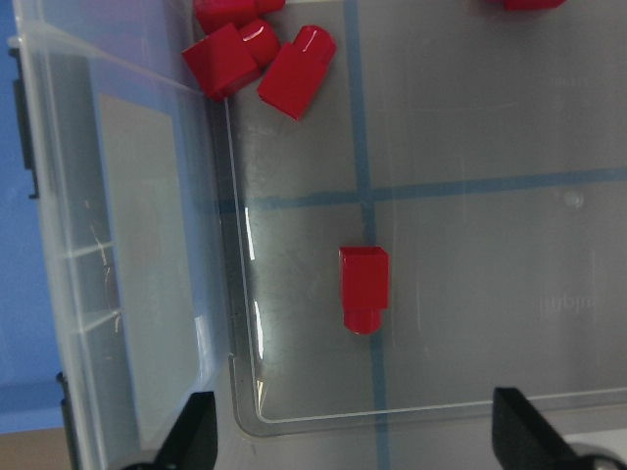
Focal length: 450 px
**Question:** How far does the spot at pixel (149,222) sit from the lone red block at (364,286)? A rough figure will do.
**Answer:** ~6 inches

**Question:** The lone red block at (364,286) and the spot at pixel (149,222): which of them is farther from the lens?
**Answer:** The lone red block at (364,286) lies farther out.

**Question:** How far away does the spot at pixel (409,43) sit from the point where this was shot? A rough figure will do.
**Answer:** Close to 12 inches.

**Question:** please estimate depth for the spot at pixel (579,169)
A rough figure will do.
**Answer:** The camera is 13 inches from the spot at pixel (579,169).

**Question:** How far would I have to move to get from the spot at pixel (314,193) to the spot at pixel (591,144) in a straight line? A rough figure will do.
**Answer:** Estimated: 8 inches.

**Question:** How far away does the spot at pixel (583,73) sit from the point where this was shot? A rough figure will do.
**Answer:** I'd say 13 inches.

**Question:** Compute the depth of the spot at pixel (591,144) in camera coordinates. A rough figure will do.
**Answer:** Depth: 13 inches.

